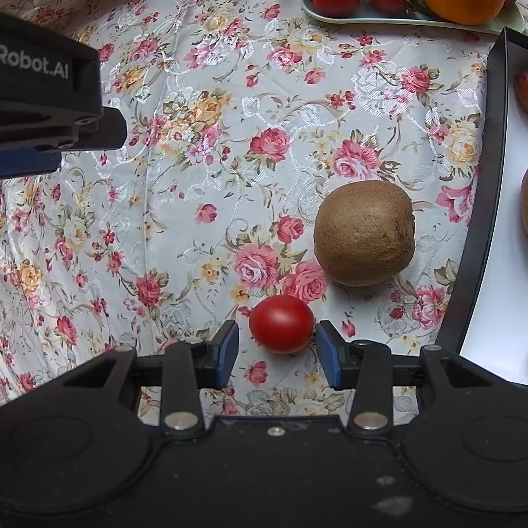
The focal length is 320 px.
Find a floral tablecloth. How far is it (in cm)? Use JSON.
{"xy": [191, 147], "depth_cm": 21.1}
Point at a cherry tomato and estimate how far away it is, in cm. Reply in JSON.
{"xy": [281, 323], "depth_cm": 16.6}
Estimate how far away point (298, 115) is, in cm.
19.7
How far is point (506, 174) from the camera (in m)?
0.167
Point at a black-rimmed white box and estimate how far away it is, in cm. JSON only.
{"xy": [473, 243], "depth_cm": 15.7}
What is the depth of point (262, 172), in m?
0.200
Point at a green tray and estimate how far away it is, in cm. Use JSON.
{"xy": [356, 14], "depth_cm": 18.7}
